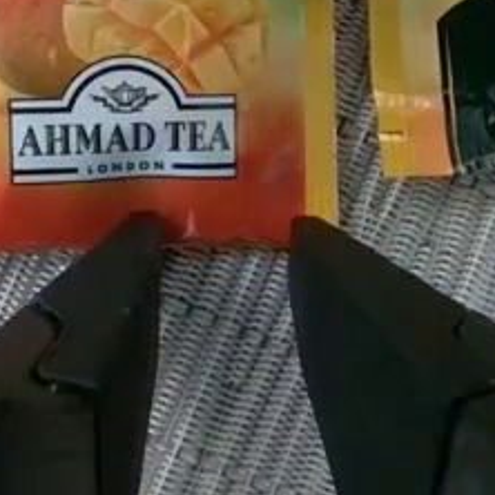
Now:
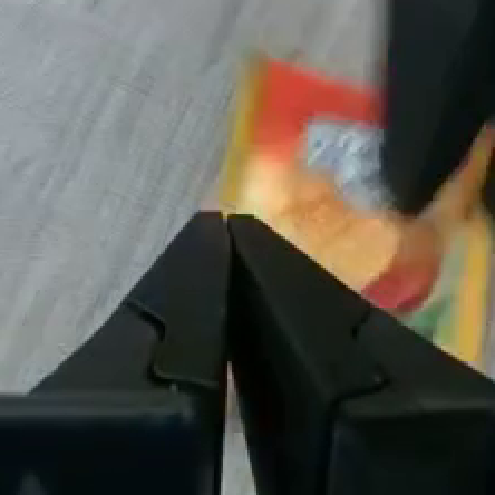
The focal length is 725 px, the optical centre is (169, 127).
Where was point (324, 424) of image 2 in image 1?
on the gripper
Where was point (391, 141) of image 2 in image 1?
moved
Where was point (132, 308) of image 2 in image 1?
on the gripper
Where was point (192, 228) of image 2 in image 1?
on the gripper
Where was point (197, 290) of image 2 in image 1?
on the gripper
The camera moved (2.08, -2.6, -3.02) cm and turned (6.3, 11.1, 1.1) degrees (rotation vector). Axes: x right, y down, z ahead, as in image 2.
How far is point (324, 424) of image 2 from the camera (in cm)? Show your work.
Same point in image 1: it moves with the camera, so can't triangulate
Depth by eye ≈ 6.3 cm
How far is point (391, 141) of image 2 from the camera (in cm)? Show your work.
Same point in image 1: it moved, so can't triangulate
Depth by eye ≈ 11.4 cm
